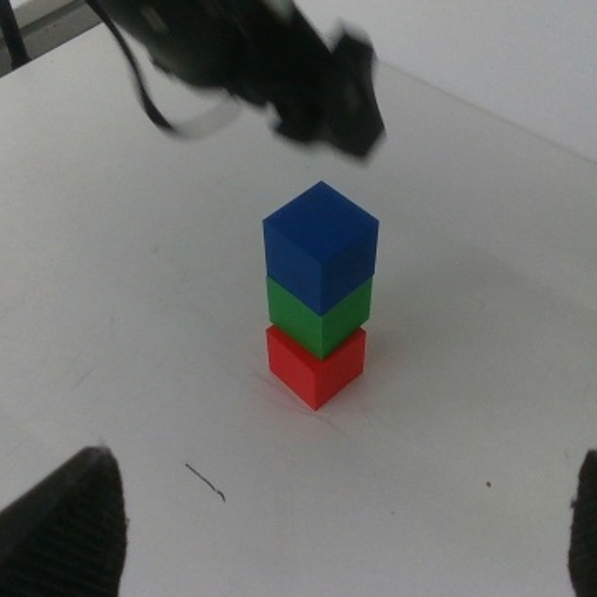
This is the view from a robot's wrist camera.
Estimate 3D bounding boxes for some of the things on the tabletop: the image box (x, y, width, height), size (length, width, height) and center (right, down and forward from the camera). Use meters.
red cube: [267, 325, 99, 86]; [0.066, 0.034, 0.049]; [0.012, 0.053, 0.526] m

